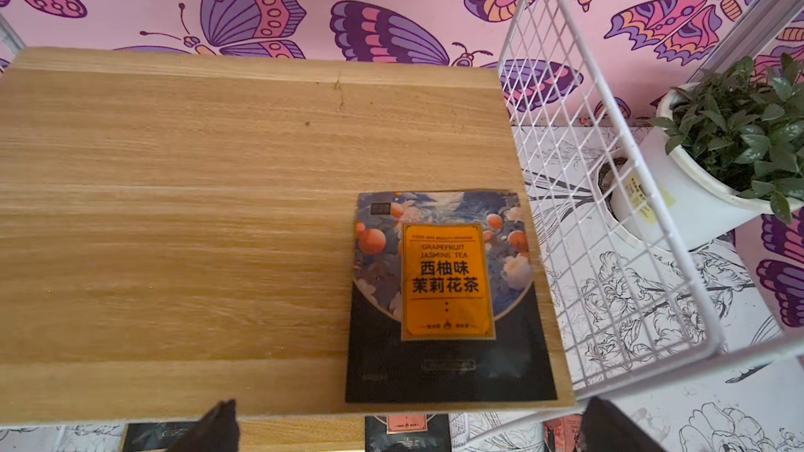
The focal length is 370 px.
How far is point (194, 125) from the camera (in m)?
0.199
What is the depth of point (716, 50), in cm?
54.9
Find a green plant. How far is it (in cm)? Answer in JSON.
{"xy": [762, 131], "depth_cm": 34.4}
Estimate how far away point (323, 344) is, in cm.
14.7
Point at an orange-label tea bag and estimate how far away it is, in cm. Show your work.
Position in the image: (444, 255)
Opposite edges: (446, 225), (448, 338)
Size in pixels = √((448 - 446)² + (338 - 225)²) = 113 px
Actual size ≈ 4.8 cm
Distance from the camera = focal length × actual size / size in pixels = 370 × 4.8 / 113 = 15.7 cm
